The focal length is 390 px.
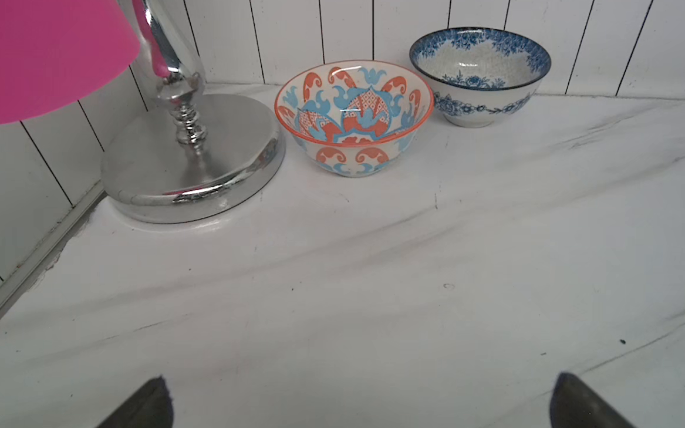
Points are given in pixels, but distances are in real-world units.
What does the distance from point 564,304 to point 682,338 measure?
2.18 inches

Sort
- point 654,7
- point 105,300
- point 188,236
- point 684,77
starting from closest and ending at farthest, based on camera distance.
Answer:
point 105,300
point 188,236
point 654,7
point 684,77

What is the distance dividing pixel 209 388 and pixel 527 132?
29.5 centimetres

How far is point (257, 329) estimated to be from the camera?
223 mm

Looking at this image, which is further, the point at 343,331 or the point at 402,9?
the point at 402,9

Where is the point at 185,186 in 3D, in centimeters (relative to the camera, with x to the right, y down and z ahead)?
(-11.2, -1.9, 28.3)

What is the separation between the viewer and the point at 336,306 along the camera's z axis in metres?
0.230

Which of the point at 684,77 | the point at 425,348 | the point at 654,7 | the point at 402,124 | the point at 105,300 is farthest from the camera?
the point at 684,77

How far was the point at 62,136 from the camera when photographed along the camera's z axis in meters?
0.328

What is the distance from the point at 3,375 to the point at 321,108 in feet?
0.836

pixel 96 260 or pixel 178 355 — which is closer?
pixel 178 355

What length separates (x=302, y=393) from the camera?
0.198 meters

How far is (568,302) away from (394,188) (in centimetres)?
12.7

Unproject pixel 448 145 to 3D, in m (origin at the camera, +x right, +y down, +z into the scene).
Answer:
(0.088, -0.054, 0.322)

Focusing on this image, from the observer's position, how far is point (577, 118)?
0.343m

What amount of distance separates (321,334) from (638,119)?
328 mm

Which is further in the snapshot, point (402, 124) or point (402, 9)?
point (402, 9)

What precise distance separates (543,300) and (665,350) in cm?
5.8

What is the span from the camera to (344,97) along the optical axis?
0.333m

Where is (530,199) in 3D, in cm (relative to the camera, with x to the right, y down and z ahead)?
(13.4, -1.1, 28.1)

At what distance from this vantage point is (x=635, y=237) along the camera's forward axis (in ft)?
0.839

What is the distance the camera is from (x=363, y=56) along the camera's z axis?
41.4 centimetres

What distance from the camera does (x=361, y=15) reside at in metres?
0.386
